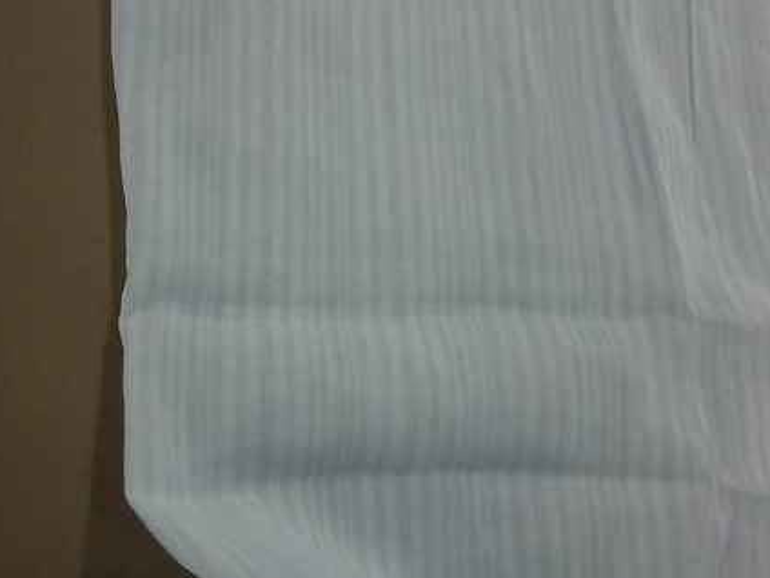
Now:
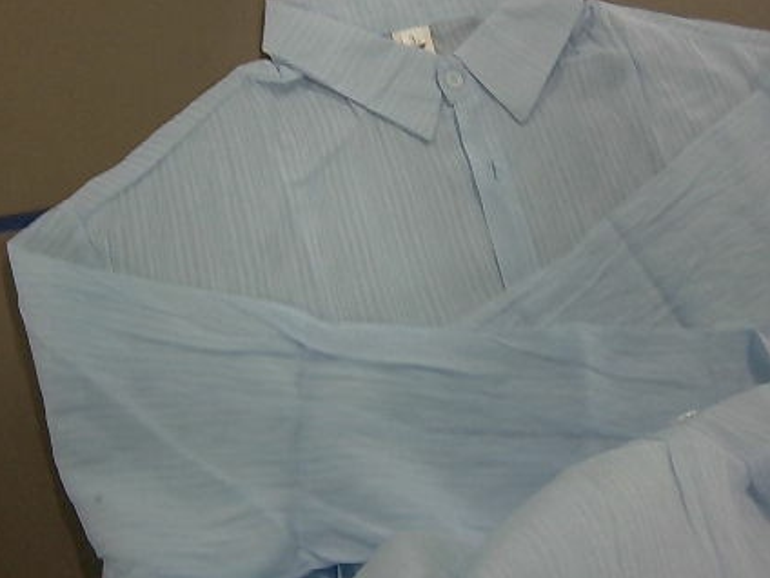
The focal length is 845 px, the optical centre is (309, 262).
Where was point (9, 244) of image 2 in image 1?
out of view
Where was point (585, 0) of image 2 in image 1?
out of view
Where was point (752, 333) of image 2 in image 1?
out of view
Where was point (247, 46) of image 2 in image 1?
out of view
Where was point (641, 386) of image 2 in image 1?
out of view
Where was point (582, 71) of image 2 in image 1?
out of view
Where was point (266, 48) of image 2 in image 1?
out of view
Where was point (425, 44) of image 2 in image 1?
out of view
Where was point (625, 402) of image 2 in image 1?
out of view
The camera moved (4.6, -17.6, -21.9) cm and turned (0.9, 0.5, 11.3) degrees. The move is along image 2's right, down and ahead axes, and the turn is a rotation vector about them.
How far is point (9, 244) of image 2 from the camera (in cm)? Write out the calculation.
Match in image 1: out of view, so can't triangulate
Depth by eye ≈ 48.0 cm
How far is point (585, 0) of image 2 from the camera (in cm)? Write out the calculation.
Match in image 1: out of view, so can't triangulate
Depth by eye ≈ 58.1 cm
